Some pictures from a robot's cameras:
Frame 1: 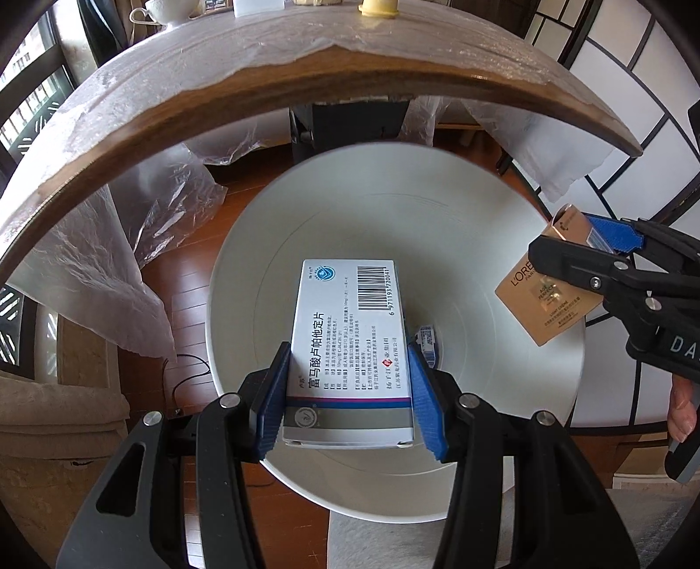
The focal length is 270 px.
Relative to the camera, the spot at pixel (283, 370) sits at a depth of 9.5 centimetres.
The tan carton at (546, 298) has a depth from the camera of 11.1 centimetres.
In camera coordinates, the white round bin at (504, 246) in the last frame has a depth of 21.3 centimetres.
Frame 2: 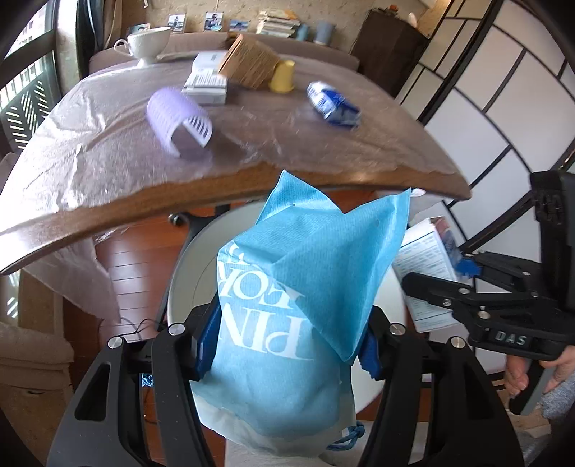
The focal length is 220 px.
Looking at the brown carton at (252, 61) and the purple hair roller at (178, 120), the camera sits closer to the purple hair roller.
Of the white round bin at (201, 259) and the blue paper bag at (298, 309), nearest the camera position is the blue paper bag.
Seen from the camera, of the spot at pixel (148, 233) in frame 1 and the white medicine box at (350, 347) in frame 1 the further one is the spot at pixel (148, 233) in frame 1.
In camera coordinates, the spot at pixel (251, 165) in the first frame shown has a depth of 111.7 centimetres.
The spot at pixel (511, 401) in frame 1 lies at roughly 20.0 centimetres from the camera.
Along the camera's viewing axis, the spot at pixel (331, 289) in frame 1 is 12.4 centimetres out.
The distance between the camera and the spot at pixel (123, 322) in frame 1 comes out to 27.8 centimetres.
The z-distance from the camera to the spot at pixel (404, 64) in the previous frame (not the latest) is 8.8 centimetres.
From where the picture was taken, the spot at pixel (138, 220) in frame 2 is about 11.9 centimetres away.
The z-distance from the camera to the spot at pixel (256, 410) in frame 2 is 6.2 centimetres.
